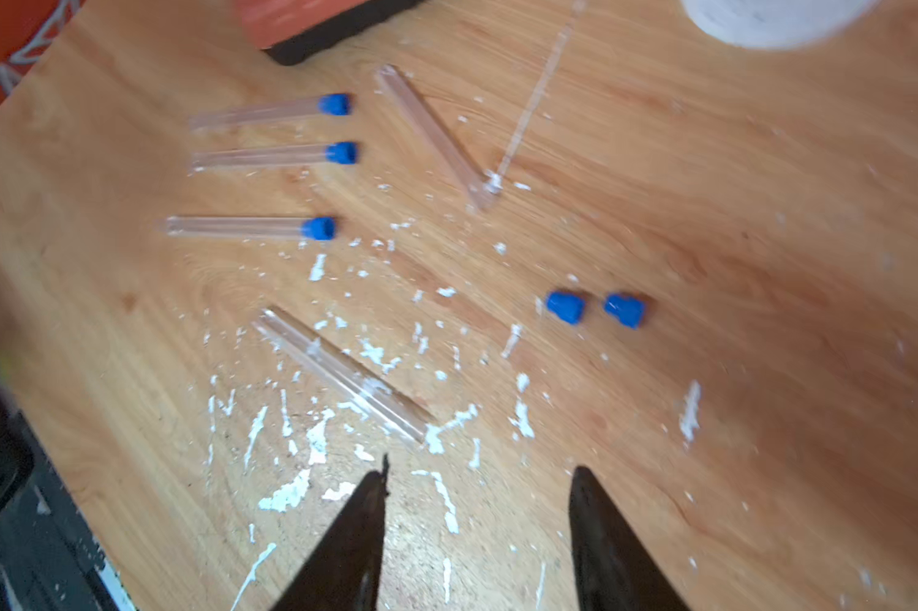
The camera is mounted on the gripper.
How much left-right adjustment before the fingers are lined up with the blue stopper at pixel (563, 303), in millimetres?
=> 47 millimetres right
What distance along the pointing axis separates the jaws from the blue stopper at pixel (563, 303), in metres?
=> 0.142 metres
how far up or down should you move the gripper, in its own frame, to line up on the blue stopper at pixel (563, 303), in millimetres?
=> 42 millimetres down
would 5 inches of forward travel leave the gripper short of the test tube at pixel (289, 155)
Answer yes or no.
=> yes
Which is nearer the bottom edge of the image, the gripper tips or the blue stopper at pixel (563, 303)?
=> the gripper tips
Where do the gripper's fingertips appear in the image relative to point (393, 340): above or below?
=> below
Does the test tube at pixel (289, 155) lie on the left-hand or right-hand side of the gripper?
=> left
